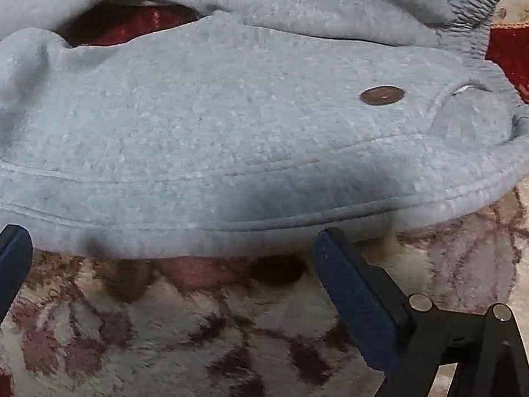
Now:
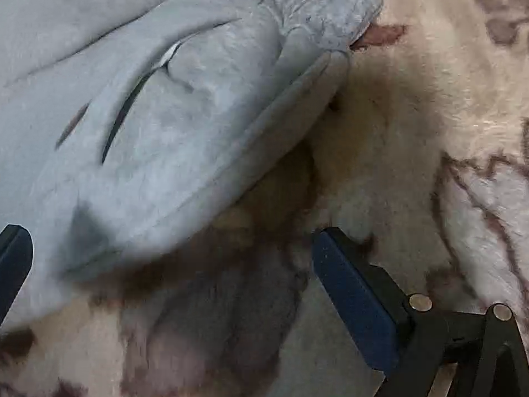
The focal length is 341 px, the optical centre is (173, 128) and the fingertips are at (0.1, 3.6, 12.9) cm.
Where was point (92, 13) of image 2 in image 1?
[359, 17]
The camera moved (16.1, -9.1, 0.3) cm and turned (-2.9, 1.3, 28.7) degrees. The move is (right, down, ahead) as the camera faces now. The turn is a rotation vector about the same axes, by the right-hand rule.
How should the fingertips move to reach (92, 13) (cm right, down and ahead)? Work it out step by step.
Same point in image 1: (359, 17)
Lens distortion: too large to triangulate
Depth ≈ 26.3 cm
Right of the camera ≈ -6.7 cm
Down from the camera ≈ -9.5 cm
From the fingertips = (right, down, depth) - fingertips = (-6.7, -9.5, 26.3) - (0.1, 3.6, 12.9) = (-6.8, -13.1, 13.4) cm
Between the fingers? no
